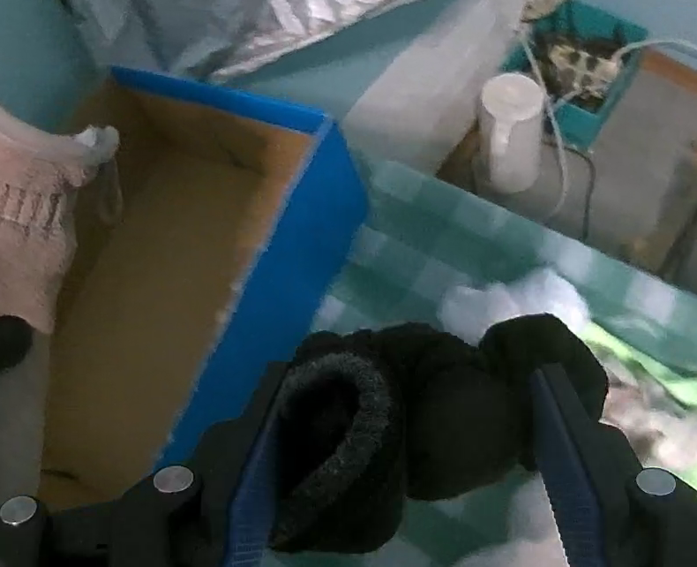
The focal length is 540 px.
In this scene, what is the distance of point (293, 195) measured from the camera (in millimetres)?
299

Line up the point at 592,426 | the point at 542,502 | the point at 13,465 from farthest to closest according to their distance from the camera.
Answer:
the point at 542,502, the point at 13,465, the point at 592,426

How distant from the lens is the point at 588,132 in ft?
3.620

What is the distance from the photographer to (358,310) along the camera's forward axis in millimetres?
384

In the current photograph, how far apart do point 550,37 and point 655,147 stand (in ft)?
1.235

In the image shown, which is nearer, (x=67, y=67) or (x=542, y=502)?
(x=542, y=502)

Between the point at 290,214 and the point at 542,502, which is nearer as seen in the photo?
the point at 542,502

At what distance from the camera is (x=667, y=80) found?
116.4cm

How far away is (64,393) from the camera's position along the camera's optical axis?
413 millimetres

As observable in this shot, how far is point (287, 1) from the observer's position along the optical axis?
20.12 inches

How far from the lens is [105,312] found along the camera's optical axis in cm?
43.4

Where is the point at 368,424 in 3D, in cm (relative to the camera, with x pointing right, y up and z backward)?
(0.3, -2.4, -9.1)

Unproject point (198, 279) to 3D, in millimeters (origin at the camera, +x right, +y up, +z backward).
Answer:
(-120, 2, -423)

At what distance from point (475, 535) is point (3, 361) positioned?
27.7 centimetres

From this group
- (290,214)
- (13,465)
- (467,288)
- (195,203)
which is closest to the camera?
(13,465)

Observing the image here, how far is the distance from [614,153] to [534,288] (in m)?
1.018

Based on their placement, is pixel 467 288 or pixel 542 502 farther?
pixel 467 288

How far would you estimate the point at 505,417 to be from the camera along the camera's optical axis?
0.331ft

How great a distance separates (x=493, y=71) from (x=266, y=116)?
0.962m

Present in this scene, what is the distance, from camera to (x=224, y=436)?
8.9 centimetres

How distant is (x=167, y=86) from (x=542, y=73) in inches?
40.31

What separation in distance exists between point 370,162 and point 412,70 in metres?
0.542

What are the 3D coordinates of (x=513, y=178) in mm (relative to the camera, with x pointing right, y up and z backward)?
(343, 217, -1081)
